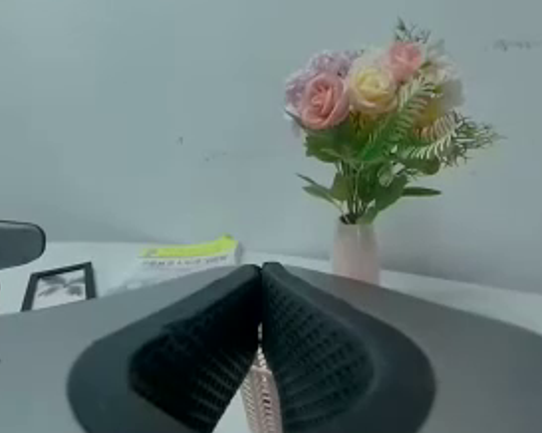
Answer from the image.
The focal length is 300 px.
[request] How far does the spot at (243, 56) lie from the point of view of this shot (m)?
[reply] 0.475 m
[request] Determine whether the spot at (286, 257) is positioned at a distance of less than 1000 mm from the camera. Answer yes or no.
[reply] yes
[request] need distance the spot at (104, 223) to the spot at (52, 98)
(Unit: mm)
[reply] 376 mm
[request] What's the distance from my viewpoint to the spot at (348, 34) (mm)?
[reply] 411 mm
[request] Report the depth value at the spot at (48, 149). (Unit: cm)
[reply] 72.5 cm
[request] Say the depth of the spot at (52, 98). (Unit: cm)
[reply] 66.6 cm
